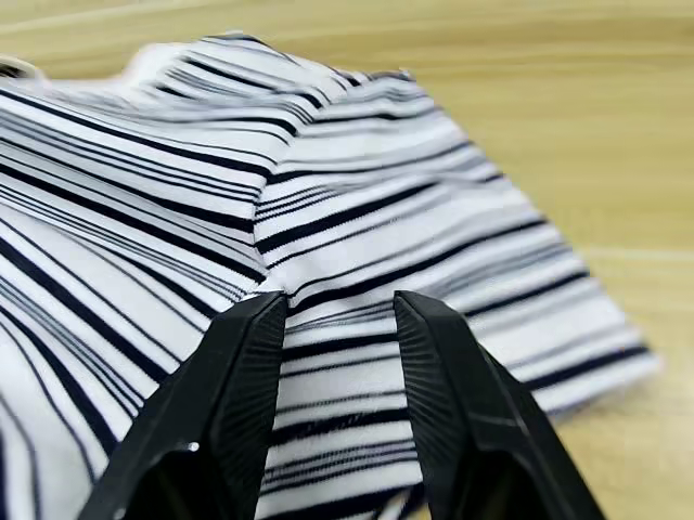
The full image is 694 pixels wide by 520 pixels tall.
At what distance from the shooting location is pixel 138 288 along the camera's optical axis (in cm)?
11.1

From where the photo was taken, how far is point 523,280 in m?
0.101

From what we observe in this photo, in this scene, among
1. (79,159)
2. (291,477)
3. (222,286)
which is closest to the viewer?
(291,477)

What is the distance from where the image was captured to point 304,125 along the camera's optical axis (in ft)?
0.472

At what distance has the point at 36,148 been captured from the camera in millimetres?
152

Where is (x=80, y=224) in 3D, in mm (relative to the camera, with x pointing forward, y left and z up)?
(130, 105, 21)

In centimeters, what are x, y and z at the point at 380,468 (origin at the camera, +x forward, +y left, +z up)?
(8.2, -0.8, -4.7)

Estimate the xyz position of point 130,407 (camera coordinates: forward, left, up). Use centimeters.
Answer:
(8.8, 5.7, -3.4)

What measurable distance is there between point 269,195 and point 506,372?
0.103 meters

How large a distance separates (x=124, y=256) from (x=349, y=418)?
0.099m

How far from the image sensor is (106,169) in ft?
0.463

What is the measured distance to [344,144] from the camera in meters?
0.137

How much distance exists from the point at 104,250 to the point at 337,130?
0.335ft

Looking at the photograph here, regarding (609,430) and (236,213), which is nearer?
(609,430)

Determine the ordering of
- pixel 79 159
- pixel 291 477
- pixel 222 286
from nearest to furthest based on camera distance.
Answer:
pixel 291 477 → pixel 222 286 → pixel 79 159

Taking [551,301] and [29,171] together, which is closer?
[551,301]

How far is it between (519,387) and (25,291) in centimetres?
14.8

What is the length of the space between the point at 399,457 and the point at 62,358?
99 mm

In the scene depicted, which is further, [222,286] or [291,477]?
[222,286]

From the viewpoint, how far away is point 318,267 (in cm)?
10.9

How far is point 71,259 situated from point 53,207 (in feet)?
0.123

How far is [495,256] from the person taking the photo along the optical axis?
0.105 m

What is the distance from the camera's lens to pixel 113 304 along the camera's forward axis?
0.106 meters
